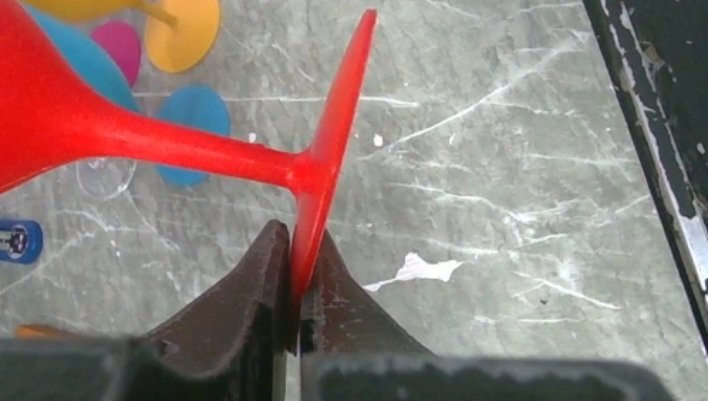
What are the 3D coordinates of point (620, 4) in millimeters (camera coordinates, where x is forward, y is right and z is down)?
(320, 139, -102)

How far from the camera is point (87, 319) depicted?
46.7 cm

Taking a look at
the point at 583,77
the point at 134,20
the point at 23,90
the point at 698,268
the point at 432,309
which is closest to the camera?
the point at 23,90

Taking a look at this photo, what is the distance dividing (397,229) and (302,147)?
0.282 feet

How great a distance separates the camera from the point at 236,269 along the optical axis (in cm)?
11.3

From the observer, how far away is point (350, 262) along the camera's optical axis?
1.221ft

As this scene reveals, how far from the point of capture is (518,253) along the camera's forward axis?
1.083 feet

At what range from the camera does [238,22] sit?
1.423 feet

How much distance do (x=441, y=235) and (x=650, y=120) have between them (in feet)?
0.40

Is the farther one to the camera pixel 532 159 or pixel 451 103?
pixel 451 103

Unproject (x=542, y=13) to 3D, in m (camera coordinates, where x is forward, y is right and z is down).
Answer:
(0.337, 0.104, -0.103)

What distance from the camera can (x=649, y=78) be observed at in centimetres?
31.0

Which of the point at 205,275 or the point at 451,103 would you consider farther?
the point at 205,275

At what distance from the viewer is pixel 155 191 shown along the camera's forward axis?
451 millimetres

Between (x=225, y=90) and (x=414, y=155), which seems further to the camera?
(x=225, y=90)

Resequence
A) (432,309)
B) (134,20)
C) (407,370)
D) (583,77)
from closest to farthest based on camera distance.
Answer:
(407,370), (583,77), (432,309), (134,20)

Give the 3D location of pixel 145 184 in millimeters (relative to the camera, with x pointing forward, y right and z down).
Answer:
(456, -157, -12)

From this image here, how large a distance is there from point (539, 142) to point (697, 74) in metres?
0.08

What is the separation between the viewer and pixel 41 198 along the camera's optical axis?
0.51 m

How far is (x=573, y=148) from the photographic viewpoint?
1.061 ft

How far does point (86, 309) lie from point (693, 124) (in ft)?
1.39

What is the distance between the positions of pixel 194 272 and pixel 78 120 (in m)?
0.31

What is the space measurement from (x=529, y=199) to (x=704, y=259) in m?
0.08
